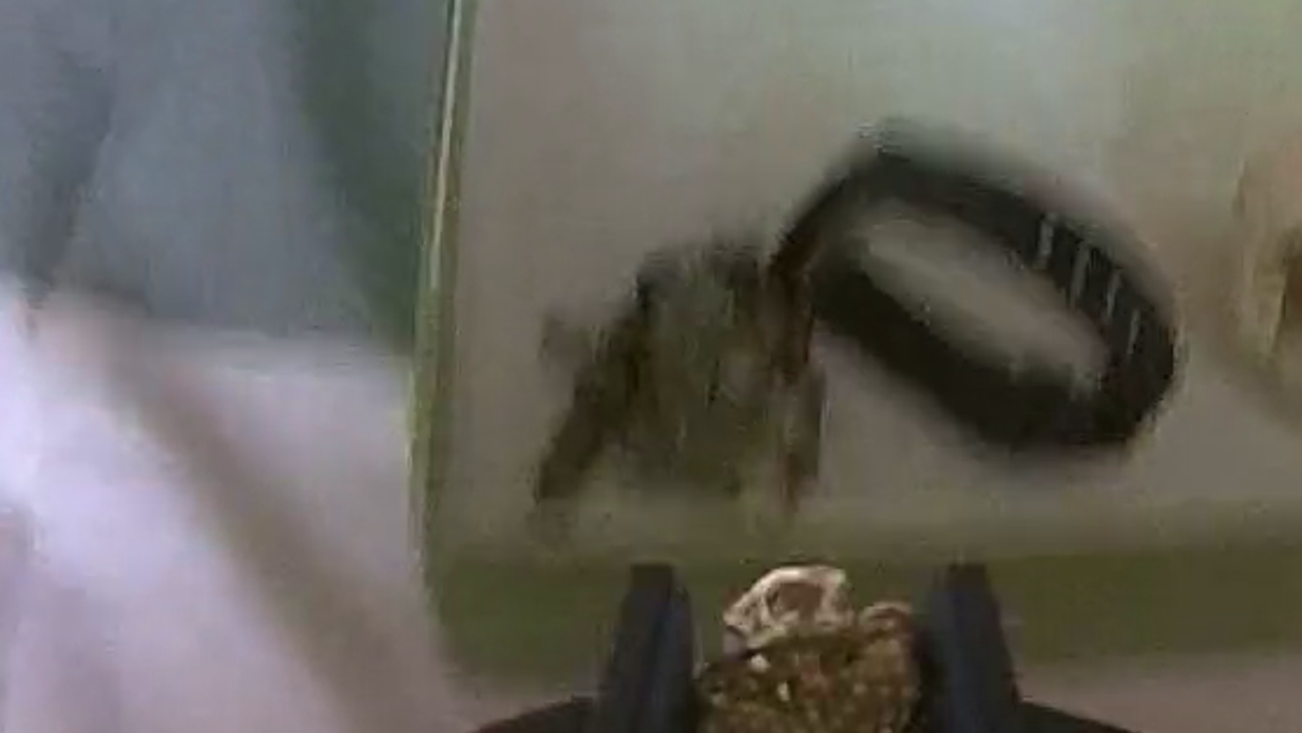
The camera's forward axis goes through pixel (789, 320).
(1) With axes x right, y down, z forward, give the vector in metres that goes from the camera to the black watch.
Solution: (0.038, 0.029, 0.256)
